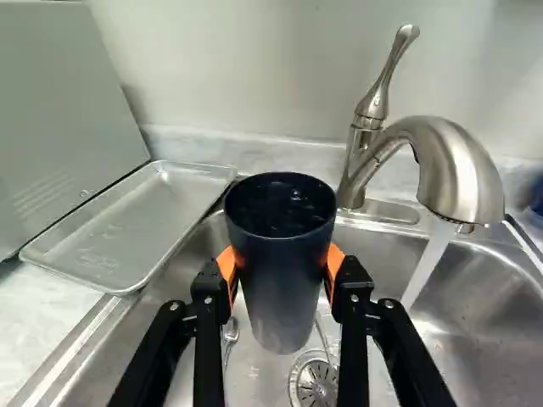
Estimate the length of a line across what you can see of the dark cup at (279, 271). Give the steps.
Real size ≈ 14.7 cm
Edges: (279, 172), (279, 353)
Size in the image = 353 - 172 = 181 px
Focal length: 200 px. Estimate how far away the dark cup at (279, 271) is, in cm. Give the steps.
Depth = focal length × real size / size in the image = 200 × 14.7 / 181 = 16.2 cm
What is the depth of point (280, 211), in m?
0.16
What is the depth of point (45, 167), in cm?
31.1
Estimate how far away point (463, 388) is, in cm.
33.1
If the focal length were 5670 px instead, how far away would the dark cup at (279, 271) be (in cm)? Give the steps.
Depth = focal length × real size / size in the image = 5670 × 14.7 / 181 = 460.5 cm
